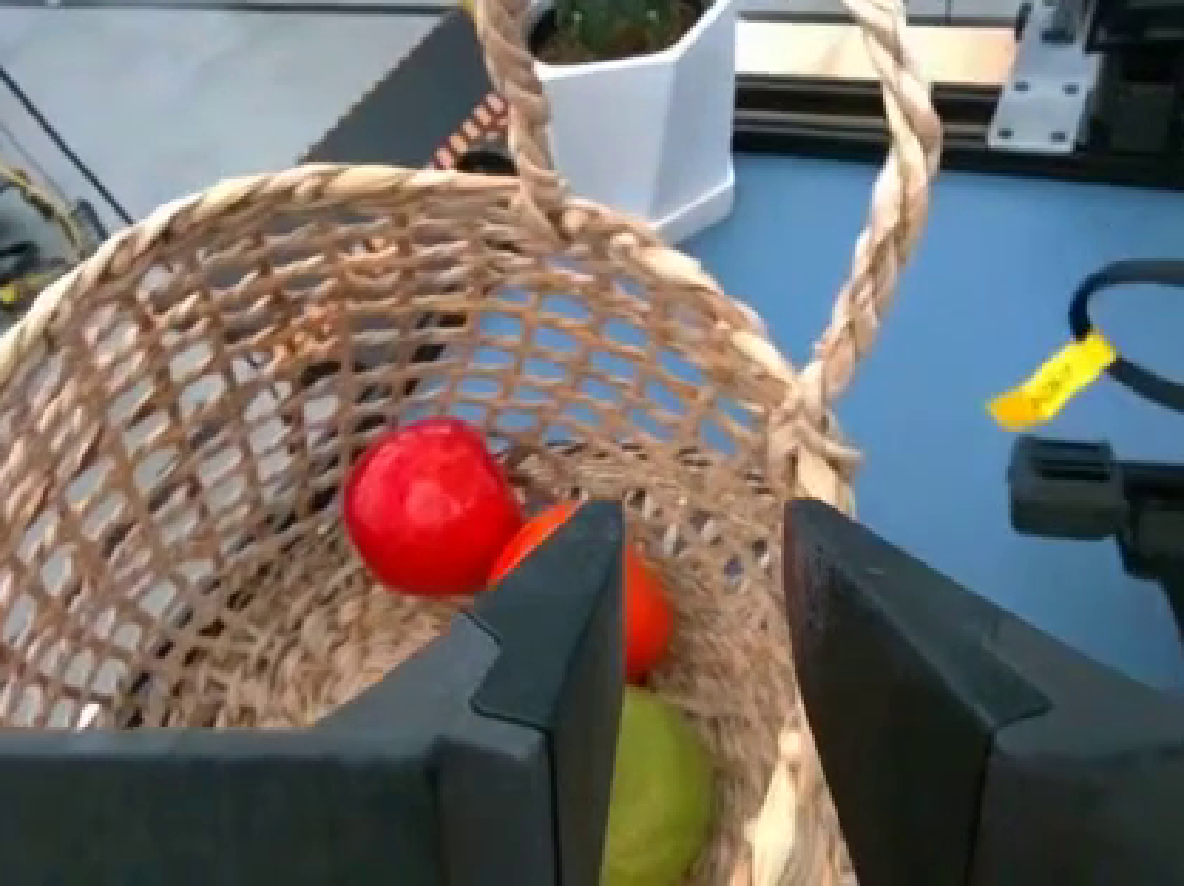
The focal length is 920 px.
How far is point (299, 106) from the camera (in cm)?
272.1
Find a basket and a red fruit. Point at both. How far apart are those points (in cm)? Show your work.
Basket: at (95, 572), depth ≈ 38.5 cm
Red fruit: at (430, 506), depth ≈ 38.9 cm
Offset in the image plane ≈ 14.4 cm
Depth offset = 38.9 - 38.5 = 0.4 cm
Distance = sqrt(offset in the image plane^2 + depth offset^2) = sqrt(14.4^2 + 0.4^2) = 14.4 cm
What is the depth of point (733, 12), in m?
0.535
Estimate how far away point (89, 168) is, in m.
2.724
